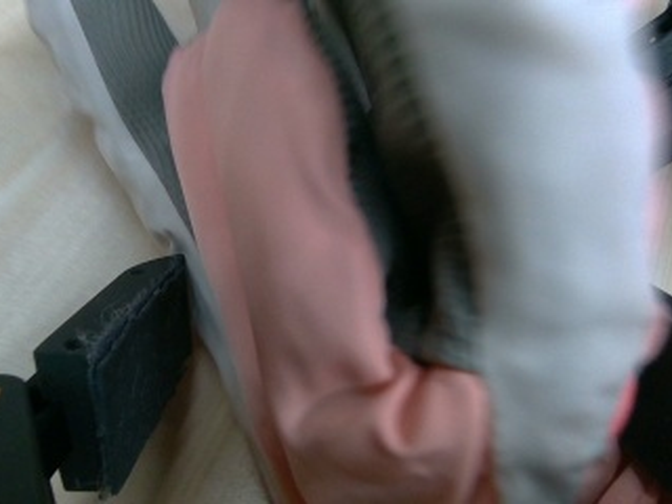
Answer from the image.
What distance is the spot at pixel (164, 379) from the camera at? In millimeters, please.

82 mm

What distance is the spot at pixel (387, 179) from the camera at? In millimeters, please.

65 mm

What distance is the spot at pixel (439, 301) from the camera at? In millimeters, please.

64 mm

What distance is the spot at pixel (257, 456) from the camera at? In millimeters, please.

104 mm

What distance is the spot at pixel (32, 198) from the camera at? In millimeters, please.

105 mm

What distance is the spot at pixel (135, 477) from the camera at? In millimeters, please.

96 mm

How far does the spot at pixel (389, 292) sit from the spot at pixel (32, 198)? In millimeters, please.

90 mm

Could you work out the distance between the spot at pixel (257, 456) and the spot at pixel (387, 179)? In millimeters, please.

74 mm

